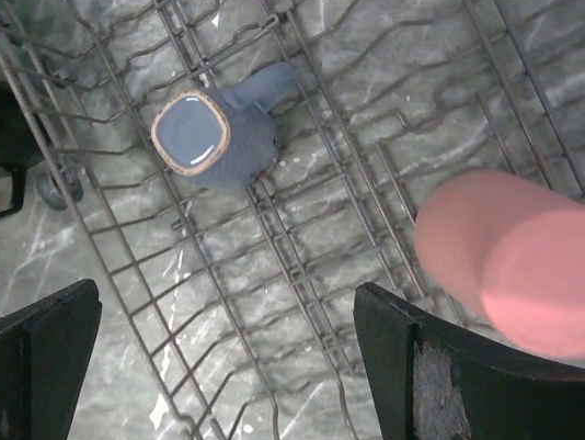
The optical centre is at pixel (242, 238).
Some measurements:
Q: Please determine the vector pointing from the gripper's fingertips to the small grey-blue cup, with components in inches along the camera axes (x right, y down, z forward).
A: (-0.5, -2.9, 3.4)
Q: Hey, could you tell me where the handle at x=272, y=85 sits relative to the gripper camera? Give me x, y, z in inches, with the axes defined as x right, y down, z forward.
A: (0.7, -3.5, 10.0)
